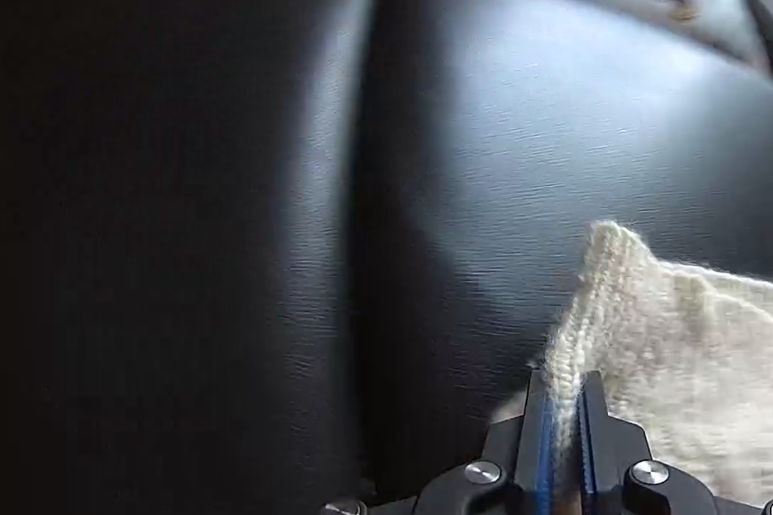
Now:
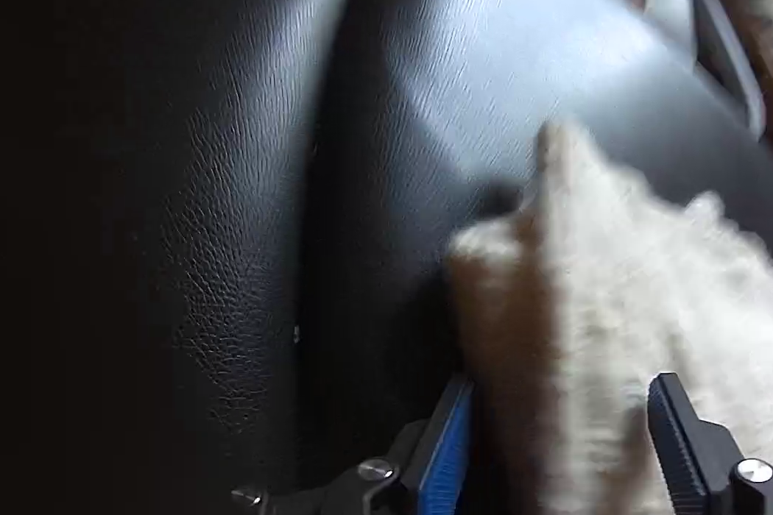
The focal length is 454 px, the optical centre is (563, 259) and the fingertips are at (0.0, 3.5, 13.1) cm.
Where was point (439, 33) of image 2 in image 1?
[451, 147]
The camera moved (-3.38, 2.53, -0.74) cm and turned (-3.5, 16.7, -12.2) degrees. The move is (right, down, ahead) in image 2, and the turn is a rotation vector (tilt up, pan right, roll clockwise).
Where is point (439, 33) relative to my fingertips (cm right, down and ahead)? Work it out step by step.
Same point in image 1: (451, 147)
Lens distortion: too large to triangulate
Depth by eye ≈ 17.7 cm
Right of the camera ≈ -5.5 cm
Down from the camera ≈ -10.0 cm
From the fingertips = (right, down, depth) − fingertips = (-5.5, -10.0, 17.7) − (0.0, 3.5, 13.1) = (-5.5, -13.5, 4.6) cm
If I closed now, would that point be between the fingertips? no
